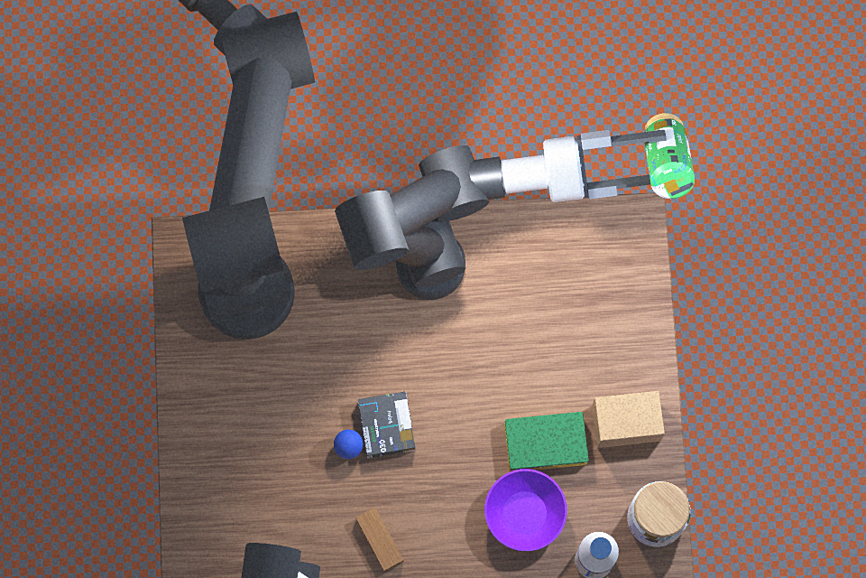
- I need the length of the sponge @ (546, 442). Report lengths in cm. Tell me briefly.
- Maybe 11 cm.
- i wonder if the sponge @ (546, 442) is wider than 10 cm
Return a boolean.
- False
- distance from the sponge @ (546, 442) to the block @ (379, 539)? Report lengths in cm. Tell me briefly.
- ~28 cm
- What gripper opening do I need for the bowl? Report lengths in cm. Tell me briefly.
- Just about 12 cm.
- Would you mind estimating how wide the jar @ (669, 158) is? Report lengths in cm. Tell me briefly.
- Probably around 6 cm.
- How much distance separates the camera from the bowl? Report lengths in cm. Tell me briefly.
- Estimated at 361 cm.
